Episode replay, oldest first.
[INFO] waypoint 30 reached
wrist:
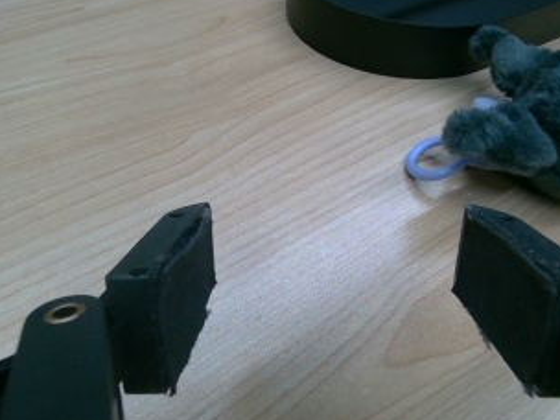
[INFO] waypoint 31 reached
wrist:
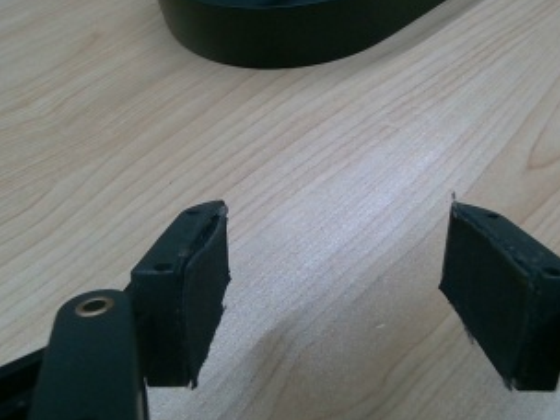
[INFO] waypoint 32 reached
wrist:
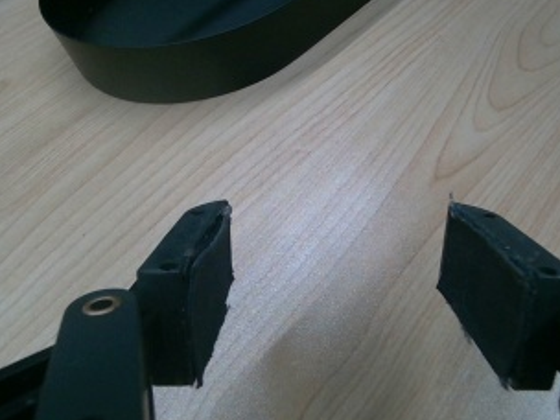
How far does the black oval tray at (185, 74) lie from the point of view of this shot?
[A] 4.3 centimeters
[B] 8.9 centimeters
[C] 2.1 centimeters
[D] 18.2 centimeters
D
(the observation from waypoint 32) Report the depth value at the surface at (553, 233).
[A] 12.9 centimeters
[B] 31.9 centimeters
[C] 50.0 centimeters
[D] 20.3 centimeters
A
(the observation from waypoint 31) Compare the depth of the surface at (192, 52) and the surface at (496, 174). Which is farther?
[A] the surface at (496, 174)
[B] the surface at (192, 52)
B
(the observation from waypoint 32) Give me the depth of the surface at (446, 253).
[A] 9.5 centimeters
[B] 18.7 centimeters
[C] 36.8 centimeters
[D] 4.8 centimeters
A
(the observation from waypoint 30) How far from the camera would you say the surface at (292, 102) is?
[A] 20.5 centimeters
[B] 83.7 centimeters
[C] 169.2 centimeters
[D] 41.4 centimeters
A
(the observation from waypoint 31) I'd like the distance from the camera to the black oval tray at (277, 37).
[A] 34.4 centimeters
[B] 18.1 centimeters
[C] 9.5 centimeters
B
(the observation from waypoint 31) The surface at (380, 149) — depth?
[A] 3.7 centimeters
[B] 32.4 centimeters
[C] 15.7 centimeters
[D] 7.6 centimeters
C
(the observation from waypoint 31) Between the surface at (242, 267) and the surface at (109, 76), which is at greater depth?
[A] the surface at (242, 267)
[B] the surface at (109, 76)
B
